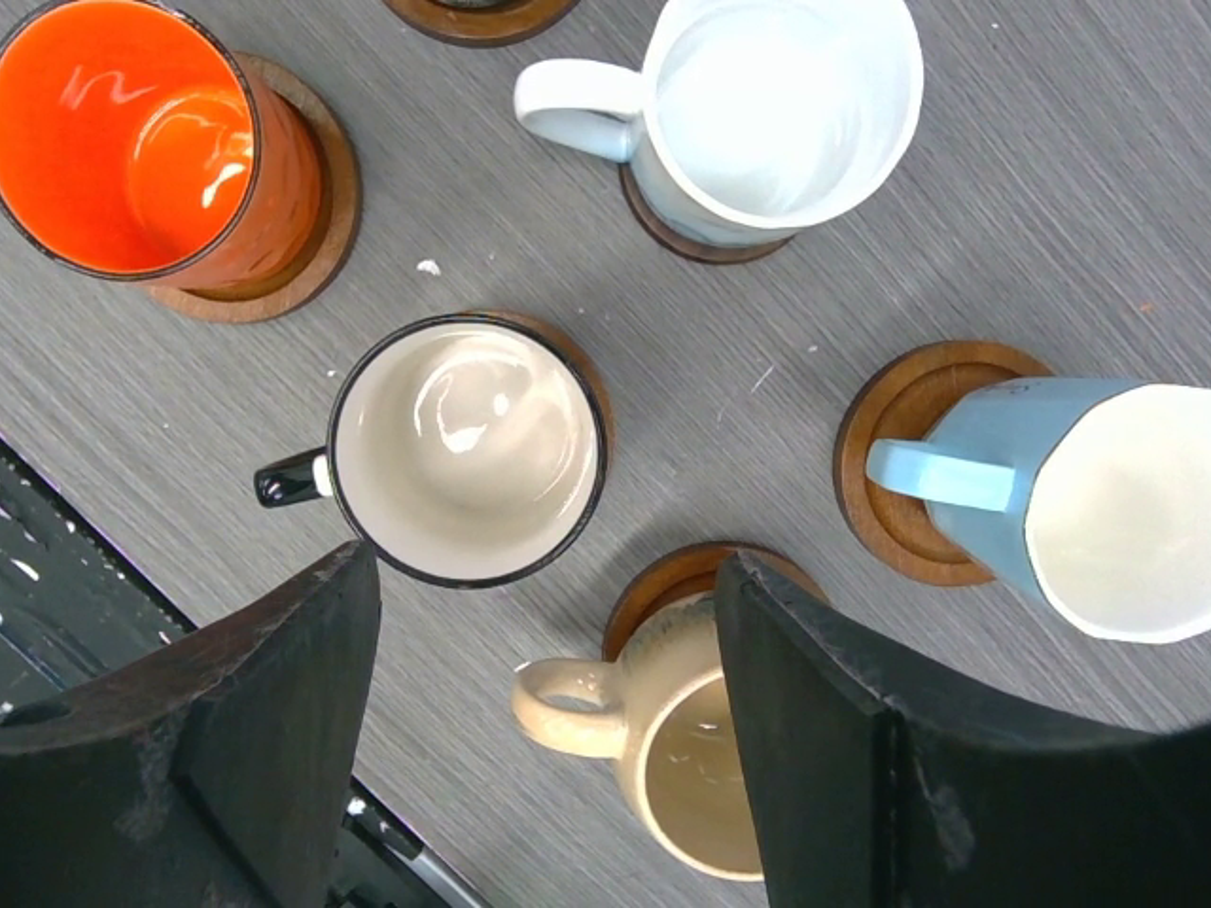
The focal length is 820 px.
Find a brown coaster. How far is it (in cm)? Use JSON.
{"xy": [920, 386], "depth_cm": 35.4}
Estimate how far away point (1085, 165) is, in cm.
35.1
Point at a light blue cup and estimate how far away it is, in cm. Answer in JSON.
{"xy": [1104, 483], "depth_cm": 26.1}
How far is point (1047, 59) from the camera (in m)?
0.34
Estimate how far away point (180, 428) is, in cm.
36.2
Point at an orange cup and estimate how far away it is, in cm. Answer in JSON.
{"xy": [144, 156], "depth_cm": 33.0}
